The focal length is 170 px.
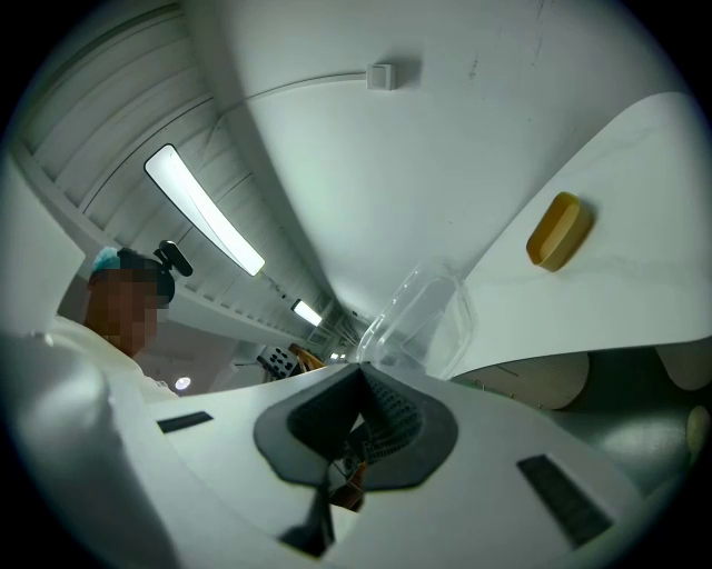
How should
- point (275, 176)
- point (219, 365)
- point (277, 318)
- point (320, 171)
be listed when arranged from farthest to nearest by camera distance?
point (219, 365) > point (277, 318) > point (275, 176) > point (320, 171)

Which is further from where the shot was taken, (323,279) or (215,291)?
(323,279)

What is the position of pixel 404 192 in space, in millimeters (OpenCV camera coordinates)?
(215, -404, 696)

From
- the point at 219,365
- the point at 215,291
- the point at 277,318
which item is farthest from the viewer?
the point at 219,365

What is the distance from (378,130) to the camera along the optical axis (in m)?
0.504

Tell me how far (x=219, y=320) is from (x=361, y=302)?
73.01 inches

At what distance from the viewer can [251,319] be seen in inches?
75.94

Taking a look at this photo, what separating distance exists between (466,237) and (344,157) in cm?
68.8

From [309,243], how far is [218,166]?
1129 millimetres

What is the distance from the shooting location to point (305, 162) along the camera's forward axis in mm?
832

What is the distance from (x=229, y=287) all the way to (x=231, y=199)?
2.850 feet

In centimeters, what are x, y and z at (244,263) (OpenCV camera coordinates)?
(-89.8, -14.3, 119.2)

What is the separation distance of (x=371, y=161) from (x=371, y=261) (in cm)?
83.1

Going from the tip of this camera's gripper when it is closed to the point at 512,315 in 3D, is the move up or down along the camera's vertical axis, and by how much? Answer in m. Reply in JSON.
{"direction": "down", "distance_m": 0.031}

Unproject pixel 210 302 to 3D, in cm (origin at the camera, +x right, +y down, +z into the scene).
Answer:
(-137.1, 19.8, 128.2)

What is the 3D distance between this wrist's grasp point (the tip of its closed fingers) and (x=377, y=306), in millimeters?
2193

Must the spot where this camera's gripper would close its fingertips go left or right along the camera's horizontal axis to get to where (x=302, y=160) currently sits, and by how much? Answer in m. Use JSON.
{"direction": "left", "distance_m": 0.310}

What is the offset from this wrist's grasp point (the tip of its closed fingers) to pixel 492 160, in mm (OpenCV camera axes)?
(440, -441, 273)

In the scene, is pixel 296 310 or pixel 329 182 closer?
pixel 329 182

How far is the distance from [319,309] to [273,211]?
2.276 metres

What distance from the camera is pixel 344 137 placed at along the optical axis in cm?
59.2

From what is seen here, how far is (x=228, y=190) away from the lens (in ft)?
3.580

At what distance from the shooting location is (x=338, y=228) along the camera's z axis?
4.054 ft

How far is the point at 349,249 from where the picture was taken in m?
1.414

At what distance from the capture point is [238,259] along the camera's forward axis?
3.704 ft

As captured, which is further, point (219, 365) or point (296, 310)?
point (219, 365)

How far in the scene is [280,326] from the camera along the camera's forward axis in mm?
2576
